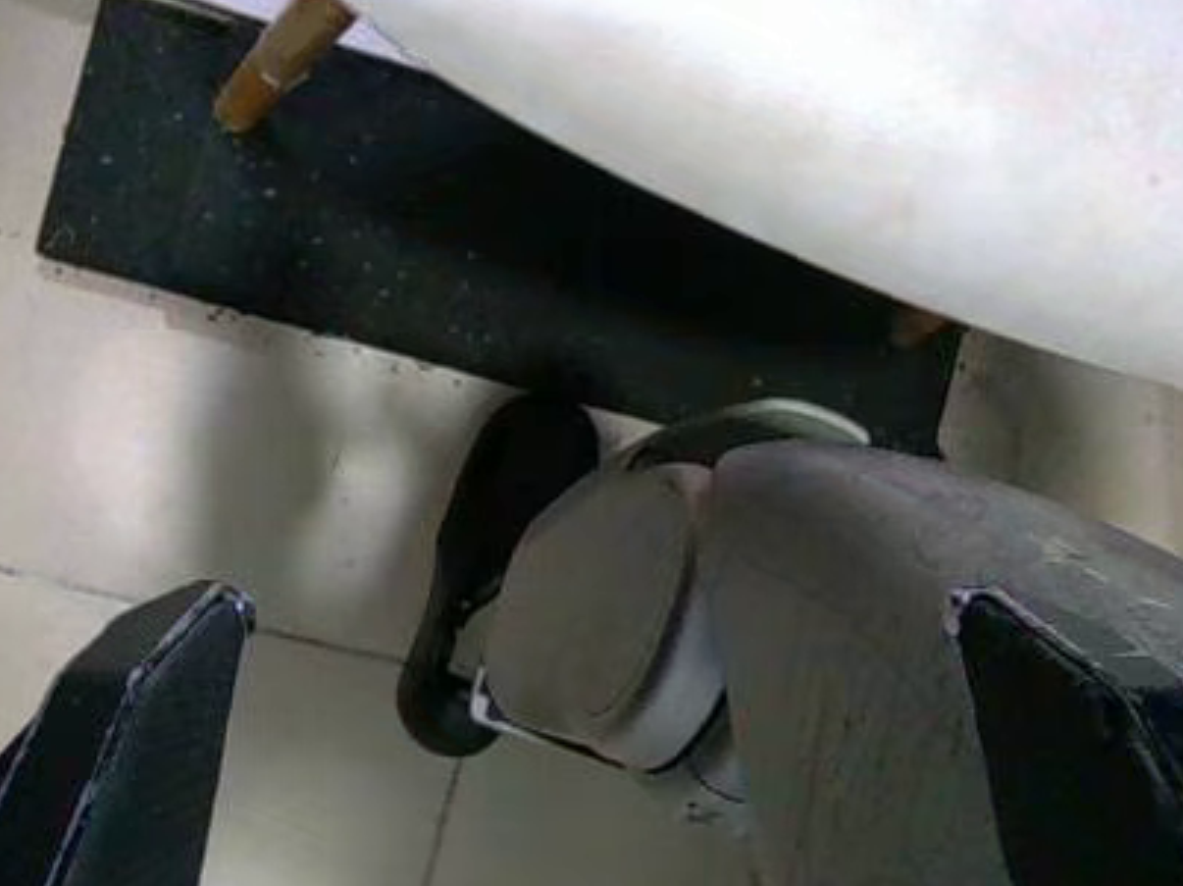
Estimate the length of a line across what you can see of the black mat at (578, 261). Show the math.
Physical size ≈ 47.7 cm
Endpoints: (72, 119), (948, 365)
Size in the image = √((948 - 72)² + (365 - 119)²) = 910 px
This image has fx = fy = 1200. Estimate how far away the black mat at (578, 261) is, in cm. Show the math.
Depth = focal length · physical size / size in the image = 1200 · 47.7 / 910 = 62.9 cm
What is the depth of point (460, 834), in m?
0.66
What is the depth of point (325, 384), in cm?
62.7
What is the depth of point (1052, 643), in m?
0.10
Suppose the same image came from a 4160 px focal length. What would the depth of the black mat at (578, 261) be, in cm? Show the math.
Depth = focal length · physical size / size in the image = 4160 · 47.7 / 910 = 218.1 cm
